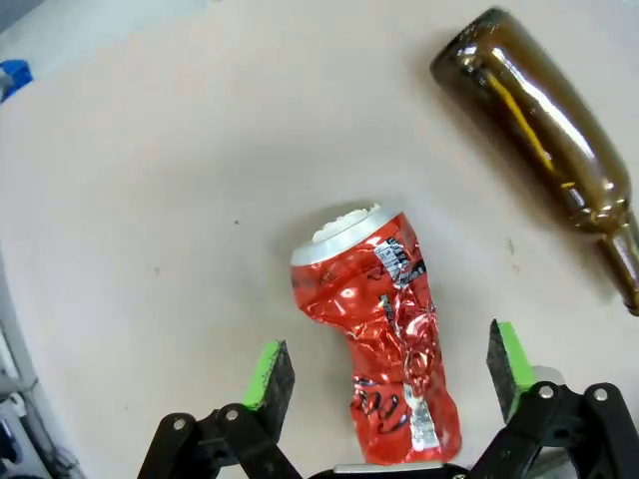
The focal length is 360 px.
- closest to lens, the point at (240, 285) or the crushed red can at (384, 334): crushed red can at (384, 334)
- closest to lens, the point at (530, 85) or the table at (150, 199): point at (530, 85)
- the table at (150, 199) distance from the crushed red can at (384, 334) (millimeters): 136
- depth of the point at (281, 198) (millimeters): 178
